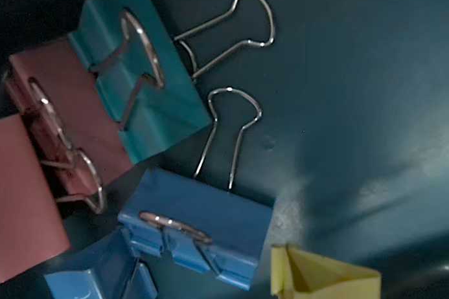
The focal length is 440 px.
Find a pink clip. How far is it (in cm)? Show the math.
Pixel: (48, 86)
Edges: (31, 49), (106, 182)
Span in the image = sqrt((106 - 31)^2 + (182 - 49)^2) = 153 px
True span ≈ 4.9 cm
Distance = focal length * true span / span in the image = 440 * 4.9 / 153 = 14.1 cm
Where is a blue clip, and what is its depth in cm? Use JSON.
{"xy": [191, 221], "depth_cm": 15.3}
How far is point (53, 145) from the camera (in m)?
0.15
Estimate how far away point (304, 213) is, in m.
0.17
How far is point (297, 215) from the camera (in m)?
0.17
